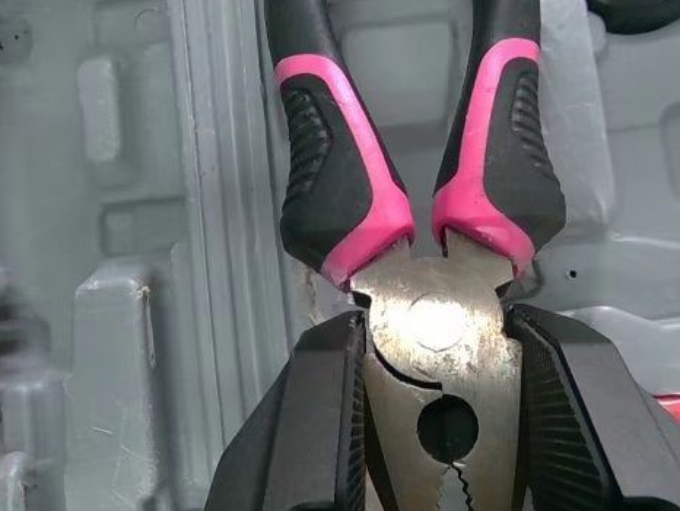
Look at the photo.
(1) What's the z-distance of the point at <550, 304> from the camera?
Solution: From the look of it, the point at <550, 304> is 0.126 m from the camera.
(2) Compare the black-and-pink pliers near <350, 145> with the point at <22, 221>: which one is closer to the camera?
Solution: Between the black-and-pink pliers near <350, 145> and the point at <22, 221>, the one more in the foreground is the black-and-pink pliers near <350, 145>.
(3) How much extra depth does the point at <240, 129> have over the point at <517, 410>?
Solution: Measured from the camera, the point at <240, 129> sits behind the point at <517, 410> by 0.045 m.
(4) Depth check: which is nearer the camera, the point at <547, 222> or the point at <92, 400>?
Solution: Checking the point at <547, 222> against the point at <92, 400>, the one with less depth is the point at <547, 222>.
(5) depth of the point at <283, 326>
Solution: The camera is separated from the point at <283, 326> by 0.122 m.
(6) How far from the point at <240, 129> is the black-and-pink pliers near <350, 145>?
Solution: As the crow flies, the black-and-pink pliers near <350, 145> to the point at <240, 129> is 0.041 m.
